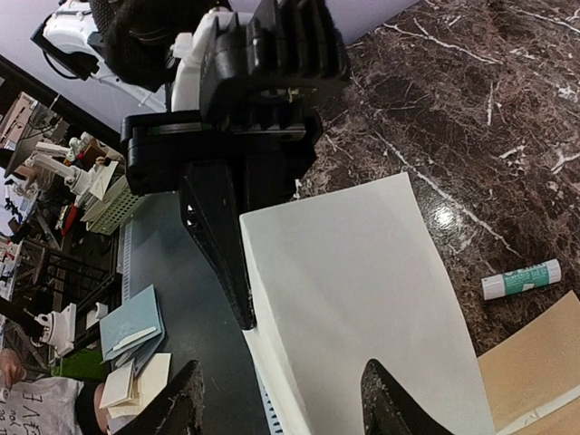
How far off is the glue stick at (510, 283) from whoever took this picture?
approximately 9.8 in
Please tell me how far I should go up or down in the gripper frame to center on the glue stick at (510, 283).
down: 3.1 in
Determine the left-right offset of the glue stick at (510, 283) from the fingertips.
right: 9.0 in
